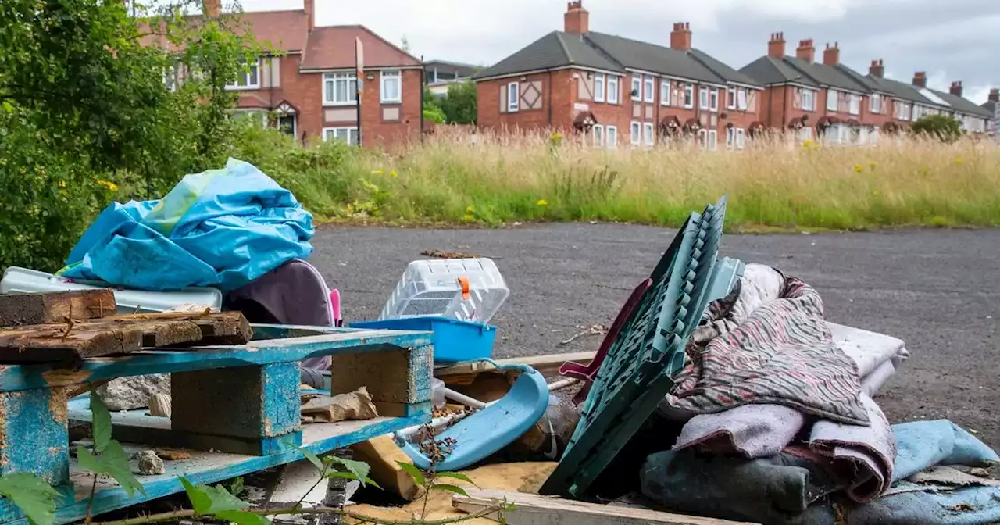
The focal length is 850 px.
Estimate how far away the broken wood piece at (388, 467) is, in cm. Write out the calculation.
Opposite edges: (363, 441), (412, 498)
Real size: about 21.6 cm
Size in the image = sqrt((412 - 363)^2 + (498 - 441)^2) = 75 px
Distance from the camera = focal length * real size / size in the image = 850 * 21.6 / 75 = 244.8 cm
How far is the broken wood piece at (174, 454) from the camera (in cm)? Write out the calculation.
Opposite edges: (155, 453), (190, 455)
Real size: about 7.9 cm
Size in the image = sqrt((190 - 155)^2 + (455 - 453)^2) = 35 px
Distance from the camera = focal length * real size / size in the image = 850 * 7.9 / 35 = 191.9 cm
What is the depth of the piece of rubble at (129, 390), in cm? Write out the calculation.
Opposite edges: (98, 395), (170, 387)
Real size: about 20.3 cm
Size in the image = sqrt((170 - 98)^2 + (395 - 387)^2) = 72 px
Distance from the camera = focal length * real size / size in the image = 850 * 20.3 / 72 = 239.7 cm
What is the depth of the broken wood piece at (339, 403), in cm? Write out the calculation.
Opposite edges: (301, 413), (373, 402)
Real size: about 19.6 cm
Size in the image = sqrt((373 - 301)^2 + (413 - 402)^2) = 73 px
Distance from the camera = focal length * real size / size in the image = 850 * 19.6 / 73 = 228.2 cm
